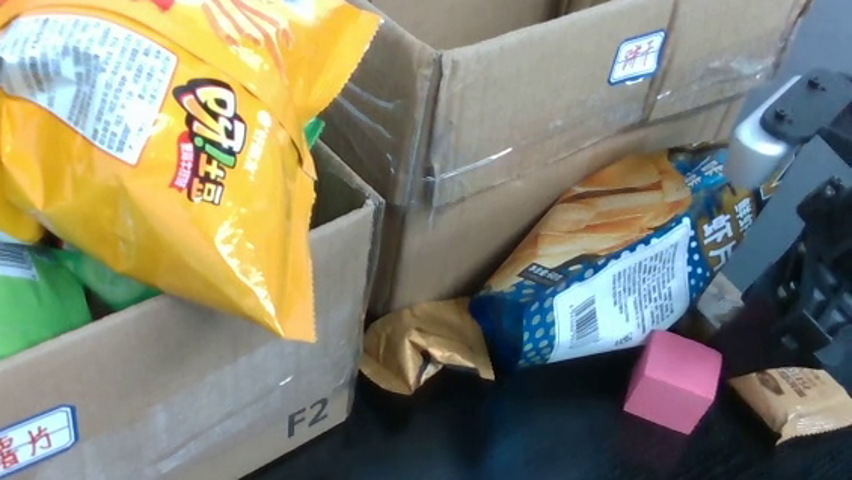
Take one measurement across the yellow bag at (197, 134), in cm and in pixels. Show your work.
True span ≈ 11.5 cm
Edges: (7, 96), (311, 158)
Span in the image = √((311 - 7)² + (158 - 96)²) = 310 px
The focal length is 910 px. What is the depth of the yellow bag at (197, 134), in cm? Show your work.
Distance from the camera = focal length · true span / span in the image = 910 · 11.5 / 310 = 33.8 cm
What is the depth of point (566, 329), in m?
0.493
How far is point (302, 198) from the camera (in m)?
0.358
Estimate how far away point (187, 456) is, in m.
0.422
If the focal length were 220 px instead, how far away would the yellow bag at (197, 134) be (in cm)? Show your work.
Distance from the camera = focal length · true span / span in the image = 220 · 11.5 / 310 = 8.2 cm
